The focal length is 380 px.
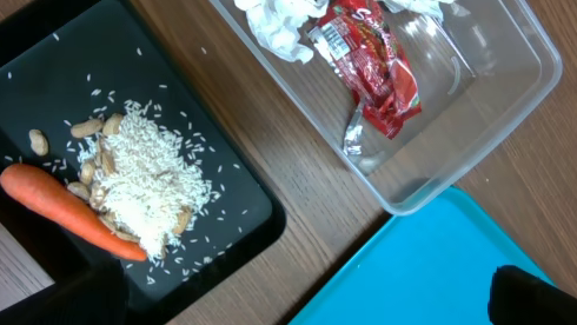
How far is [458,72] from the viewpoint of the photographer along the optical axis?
1.235 feet

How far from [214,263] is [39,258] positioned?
0.464 ft

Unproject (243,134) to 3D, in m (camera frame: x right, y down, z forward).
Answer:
(-0.042, -0.027, 0.365)

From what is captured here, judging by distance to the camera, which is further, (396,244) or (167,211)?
(396,244)

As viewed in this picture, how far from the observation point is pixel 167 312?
0.36 metres

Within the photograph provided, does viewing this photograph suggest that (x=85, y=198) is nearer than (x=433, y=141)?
Yes

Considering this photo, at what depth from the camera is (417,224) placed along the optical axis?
0.39 m

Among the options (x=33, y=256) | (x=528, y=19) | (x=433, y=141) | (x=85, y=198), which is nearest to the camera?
(x=528, y=19)

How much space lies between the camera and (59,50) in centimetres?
33.6

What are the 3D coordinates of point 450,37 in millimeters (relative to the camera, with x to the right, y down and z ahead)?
(162, -125, 366)

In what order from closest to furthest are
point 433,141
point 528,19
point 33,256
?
point 528,19
point 33,256
point 433,141

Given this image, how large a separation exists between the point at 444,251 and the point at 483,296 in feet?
0.24

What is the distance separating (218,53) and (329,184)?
0.16 meters

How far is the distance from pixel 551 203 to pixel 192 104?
0.40 meters

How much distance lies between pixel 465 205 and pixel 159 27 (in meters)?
0.34

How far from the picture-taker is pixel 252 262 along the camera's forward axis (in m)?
0.38

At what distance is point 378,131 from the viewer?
14.74 inches

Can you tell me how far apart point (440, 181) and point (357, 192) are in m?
0.11

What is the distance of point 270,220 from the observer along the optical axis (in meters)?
0.37

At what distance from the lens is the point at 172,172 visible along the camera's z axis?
1.159ft

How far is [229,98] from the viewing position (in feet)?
1.18

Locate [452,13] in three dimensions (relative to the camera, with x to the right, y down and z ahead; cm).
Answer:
(15.3, -13.8, 34.0)

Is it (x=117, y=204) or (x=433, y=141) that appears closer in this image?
(x=117, y=204)
